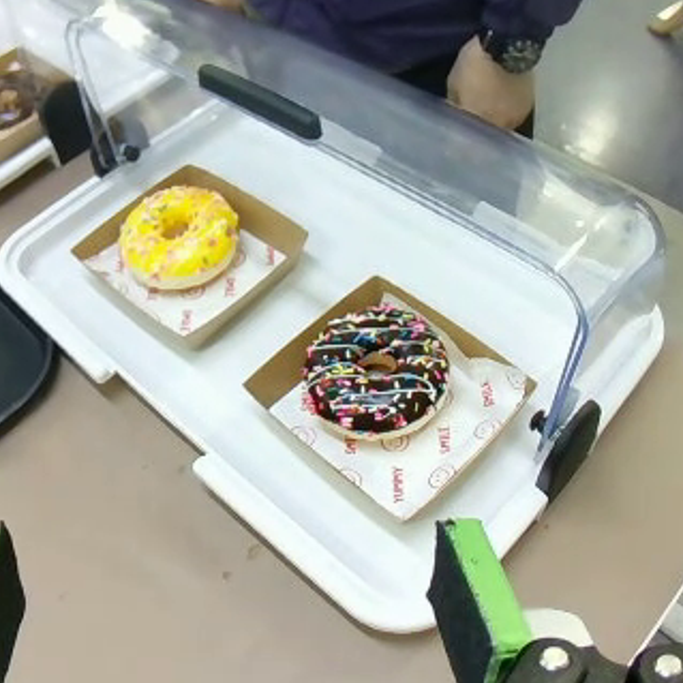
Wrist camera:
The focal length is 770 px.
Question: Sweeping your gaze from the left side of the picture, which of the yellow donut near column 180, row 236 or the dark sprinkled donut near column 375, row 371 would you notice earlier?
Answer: the yellow donut

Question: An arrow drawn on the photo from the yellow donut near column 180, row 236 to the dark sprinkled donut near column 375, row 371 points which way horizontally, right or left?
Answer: right

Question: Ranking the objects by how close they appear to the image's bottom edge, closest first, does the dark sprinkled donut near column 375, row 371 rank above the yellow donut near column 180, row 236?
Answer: yes

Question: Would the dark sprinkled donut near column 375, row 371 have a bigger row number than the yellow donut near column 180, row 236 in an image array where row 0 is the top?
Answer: yes

